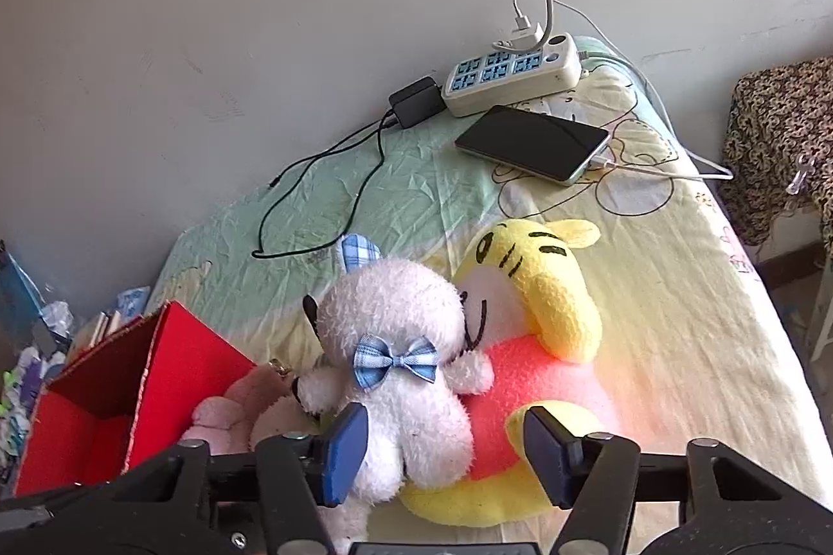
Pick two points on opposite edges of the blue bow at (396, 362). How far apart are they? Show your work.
Real span: about 4.0 cm
Edges: (353, 362), (438, 362)
Apparent span = 438 - 353 = 85 px
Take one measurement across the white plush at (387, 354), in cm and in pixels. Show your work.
Real span: about 11.5 cm
Edges: (368, 262), (416, 485)
Apparent span = sqrt((416 - 368)^2 + (485 - 262)^2) = 228 px
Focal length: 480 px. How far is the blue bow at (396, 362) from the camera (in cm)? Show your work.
Distance = focal length * real span / apparent span = 480 * 4.0 / 85 = 22.6 cm
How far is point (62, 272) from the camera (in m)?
0.816
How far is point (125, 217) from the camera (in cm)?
73.8
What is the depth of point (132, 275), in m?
0.846
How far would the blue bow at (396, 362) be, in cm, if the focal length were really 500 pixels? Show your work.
Distance = focal length * real span / apparent span = 500 * 4.0 / 85 = 23.5 cm
